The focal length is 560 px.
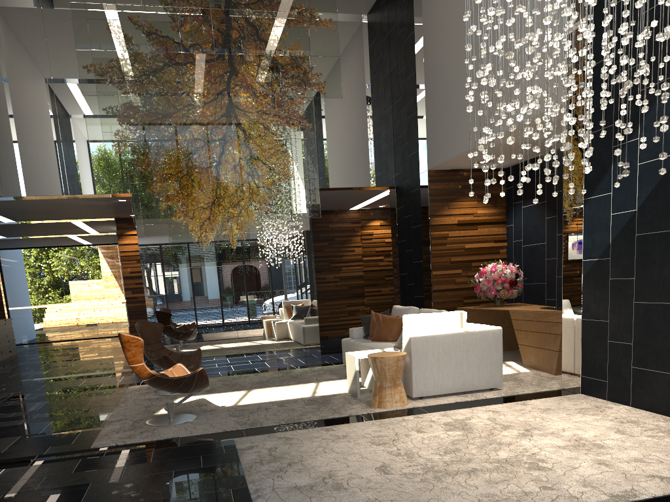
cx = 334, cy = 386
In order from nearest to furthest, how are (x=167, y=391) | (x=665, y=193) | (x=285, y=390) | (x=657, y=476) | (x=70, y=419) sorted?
(x=657, y=476) → (x=665, y=193) → (x=167, y=391) → (x=70, y=419) → (x=285, y=390)

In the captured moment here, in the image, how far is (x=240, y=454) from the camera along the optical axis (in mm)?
4327

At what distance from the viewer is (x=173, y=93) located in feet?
25.6

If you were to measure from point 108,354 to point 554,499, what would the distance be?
36.9 feet

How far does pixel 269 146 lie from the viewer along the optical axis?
27.0ft

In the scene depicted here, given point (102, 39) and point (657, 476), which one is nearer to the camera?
point (657, 476)

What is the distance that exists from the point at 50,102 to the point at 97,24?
1.45m

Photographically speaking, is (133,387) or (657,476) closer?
(657,476)

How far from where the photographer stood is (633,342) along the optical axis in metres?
4.86

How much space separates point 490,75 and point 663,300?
2205 mm

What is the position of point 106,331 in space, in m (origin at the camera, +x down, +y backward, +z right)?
(-1.72, -17.48, -7.08)

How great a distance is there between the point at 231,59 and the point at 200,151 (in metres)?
1.34

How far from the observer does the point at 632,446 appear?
3.89m

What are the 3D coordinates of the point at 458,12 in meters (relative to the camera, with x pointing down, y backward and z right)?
(-4.70, -7.08, 1.55)

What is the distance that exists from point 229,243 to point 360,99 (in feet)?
11.4

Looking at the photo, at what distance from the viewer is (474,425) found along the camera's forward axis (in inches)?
185

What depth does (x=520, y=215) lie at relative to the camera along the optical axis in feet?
27.8

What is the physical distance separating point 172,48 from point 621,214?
6342 mm

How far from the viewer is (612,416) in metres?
4.68

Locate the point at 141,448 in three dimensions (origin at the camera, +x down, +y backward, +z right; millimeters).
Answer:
(521, -4710, -1620)

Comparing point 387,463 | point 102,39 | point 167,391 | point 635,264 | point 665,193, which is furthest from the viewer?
point 102,39

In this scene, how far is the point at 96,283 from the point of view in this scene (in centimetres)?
1719

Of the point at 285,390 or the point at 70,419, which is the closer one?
the point at 70,419
